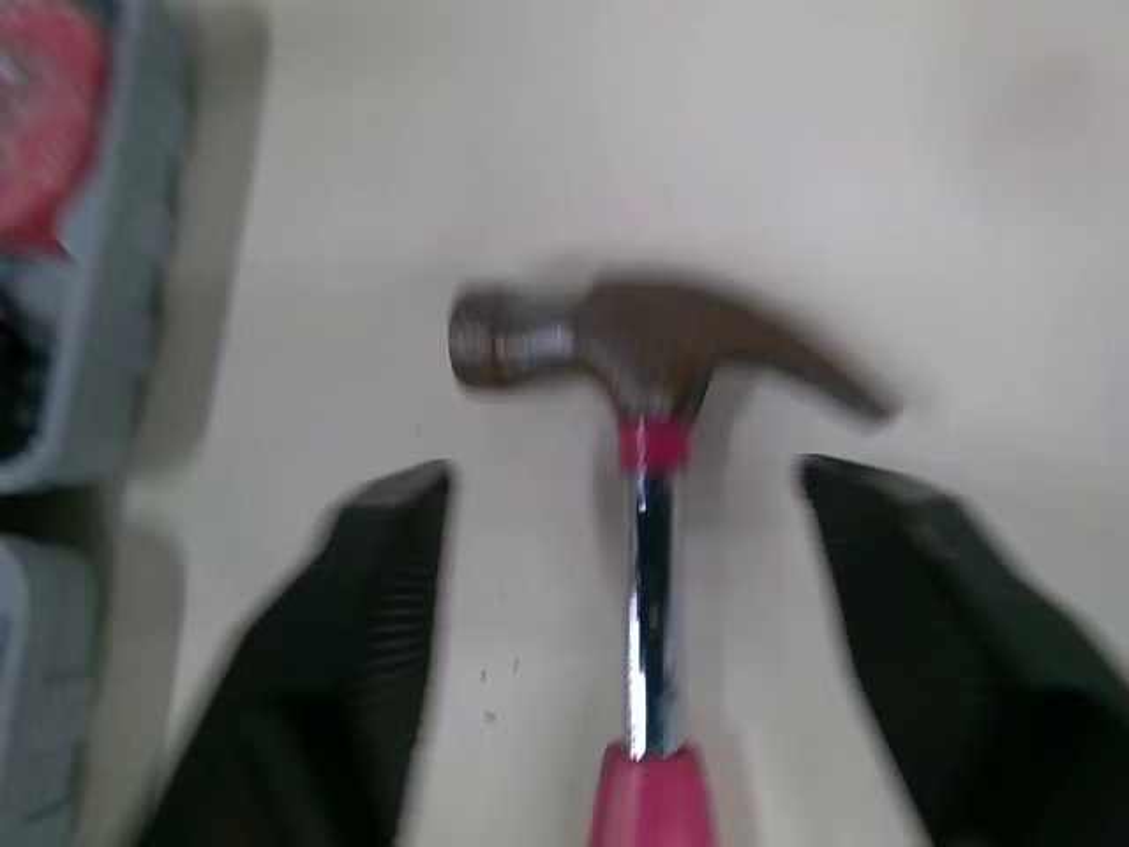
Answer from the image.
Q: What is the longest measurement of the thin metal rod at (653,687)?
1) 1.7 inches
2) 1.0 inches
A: 1
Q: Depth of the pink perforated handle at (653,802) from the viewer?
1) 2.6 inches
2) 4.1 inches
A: 2
